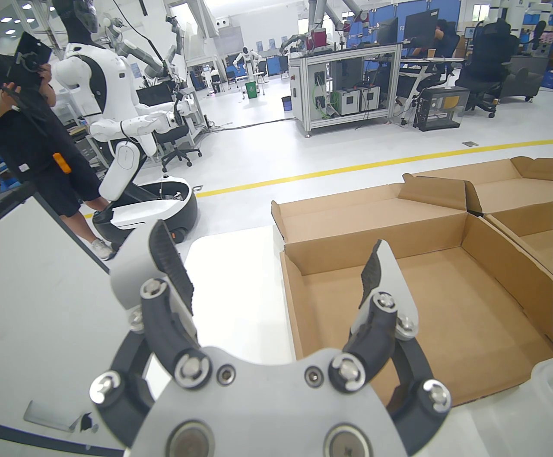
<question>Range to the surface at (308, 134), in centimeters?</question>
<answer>About 280.3 cm.</answer>
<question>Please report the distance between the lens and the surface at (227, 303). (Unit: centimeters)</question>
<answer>About 35.6 cm.</answer>
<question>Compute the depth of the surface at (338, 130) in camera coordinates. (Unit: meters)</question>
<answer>About 2.792 m.</answer>
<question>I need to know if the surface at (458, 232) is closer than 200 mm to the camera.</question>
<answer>No.</answer>
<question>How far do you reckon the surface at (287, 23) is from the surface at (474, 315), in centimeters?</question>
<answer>About 666.3 cm.</answer>
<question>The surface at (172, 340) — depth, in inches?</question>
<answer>About 2.6 in.</answer>
